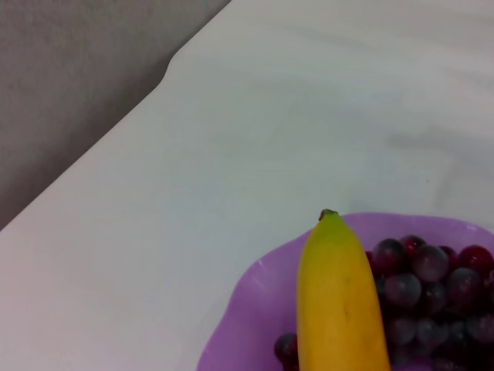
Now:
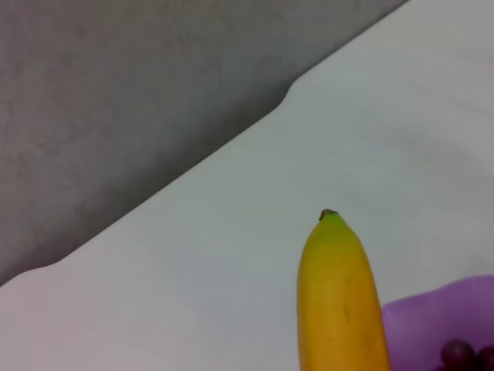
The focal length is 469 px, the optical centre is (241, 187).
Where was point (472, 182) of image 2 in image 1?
[337, 130]
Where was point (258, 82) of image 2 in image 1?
[135, 60]
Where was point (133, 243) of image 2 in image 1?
[24, 243]
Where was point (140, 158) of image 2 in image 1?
[19, 155]
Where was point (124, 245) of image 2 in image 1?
[16, 247]
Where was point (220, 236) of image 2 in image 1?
[112, 221]
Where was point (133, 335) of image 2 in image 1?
[34, 335]
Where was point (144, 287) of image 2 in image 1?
[40, 286]
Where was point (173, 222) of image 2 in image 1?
[64, 215]
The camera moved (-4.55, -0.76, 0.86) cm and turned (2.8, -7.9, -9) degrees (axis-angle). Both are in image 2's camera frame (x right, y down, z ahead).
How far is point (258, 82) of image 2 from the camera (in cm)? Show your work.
Same point in image 1: (135, 60)
Lens distortion: small
Without the rotation = (135, 60) rotated by (-2.8, 7.9, 9) degrees = (221, 77)
Parallax in x = 221 - 258 = -37 px
Pixels from centre = 221 - 241 = -20 px
Depth = (focal length * move right - pixels from centre * move ahead) / parallax = (469 * (-4.55) - (-20) * 0.86) / (-37) = (-2133.95 - (-17.2)) / (-37) = -2116.75 / (-37) = 57.2 cm
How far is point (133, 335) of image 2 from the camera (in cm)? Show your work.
Same point in image 1: (34, 335)
Lens distortion: small
Without the rotation = (34, 335) rotated by (-2.8, 7.9, 9) degrees = (84, 324)
Parallax in x = 84 - 133 = -49 px
Pixels from centre = 84 - 241 = -157 px
Depth = (focal length * move right - pixels from centre * move ahead) / parallax = (469 * (-4.55) - (-157) * 0.86) / (-49) = (-2133.95 - (-135.02)) / (-49) = -1998.93 / (-49) = 40.8 cm
